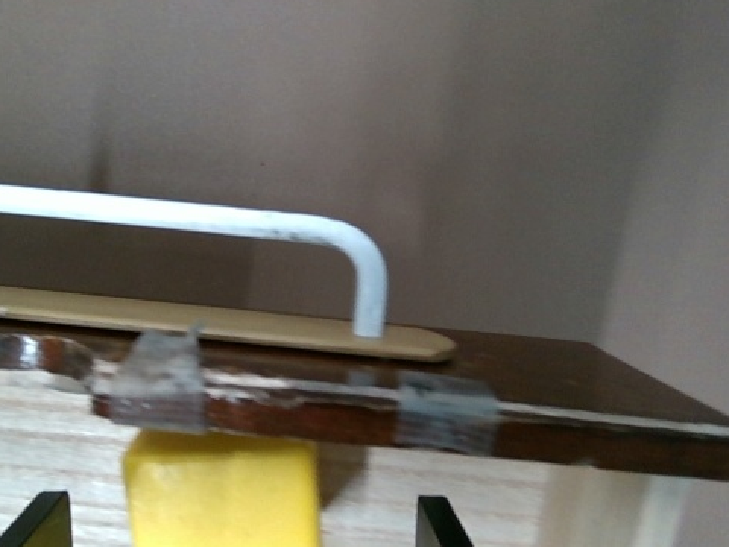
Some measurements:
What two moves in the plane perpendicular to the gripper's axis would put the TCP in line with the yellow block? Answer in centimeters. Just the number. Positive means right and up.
[-1, +1]
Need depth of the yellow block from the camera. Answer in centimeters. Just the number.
14
